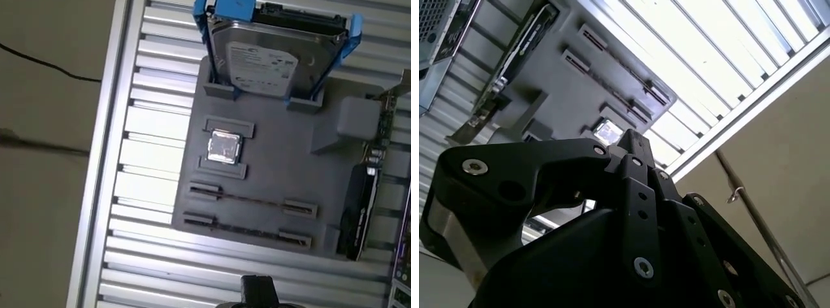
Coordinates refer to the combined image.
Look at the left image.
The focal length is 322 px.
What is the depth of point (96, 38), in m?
1.185
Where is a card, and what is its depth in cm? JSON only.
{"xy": [362, 209], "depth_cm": 29.7}
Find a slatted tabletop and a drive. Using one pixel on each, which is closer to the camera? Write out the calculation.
Slatted tabletop: pixel (145, 151), depth ≈ 38.1 cm
Drive: pixel (258, 58), depth ≈ 27.1 cm
Comparison: 27.1 < 38.1
Closer to the camera: drive
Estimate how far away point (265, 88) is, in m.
0.342
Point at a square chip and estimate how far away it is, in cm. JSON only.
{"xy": [222, 147], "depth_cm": 36.0}
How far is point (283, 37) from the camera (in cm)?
23.0
